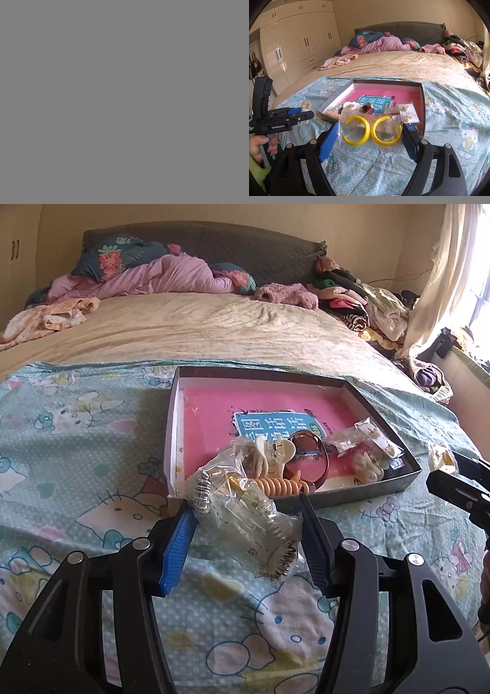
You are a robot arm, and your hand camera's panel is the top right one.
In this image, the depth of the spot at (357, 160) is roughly 163 mm.
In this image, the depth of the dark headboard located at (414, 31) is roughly 1318 mm.
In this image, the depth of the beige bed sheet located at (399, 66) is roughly 594 mm.
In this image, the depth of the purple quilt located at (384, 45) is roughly 1257 mm.
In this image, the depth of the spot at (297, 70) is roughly 1593 mm.
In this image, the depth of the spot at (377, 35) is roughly 1293 mm.
